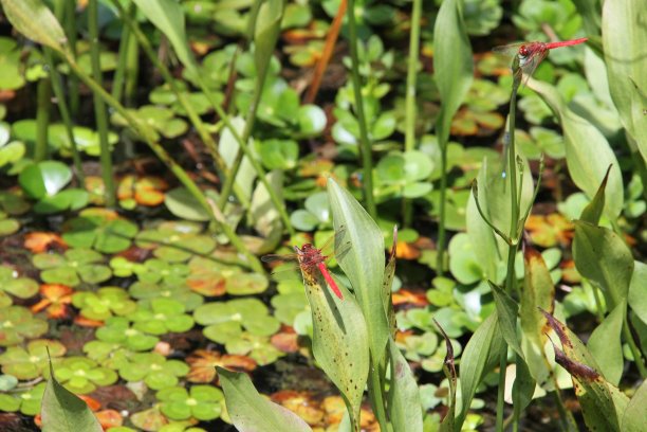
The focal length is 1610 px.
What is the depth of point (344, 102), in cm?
128.1
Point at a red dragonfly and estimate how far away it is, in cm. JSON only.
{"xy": [533, 53], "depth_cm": 81.6}
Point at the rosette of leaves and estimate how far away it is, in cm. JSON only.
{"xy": [235, 319], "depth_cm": 109.9}
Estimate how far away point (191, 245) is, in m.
1.162
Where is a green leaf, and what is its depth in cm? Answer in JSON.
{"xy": [362, 263], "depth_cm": 85.9}
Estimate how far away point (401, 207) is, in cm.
121.2
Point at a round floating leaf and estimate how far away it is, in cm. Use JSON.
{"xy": [44, 178], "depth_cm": 118.6}
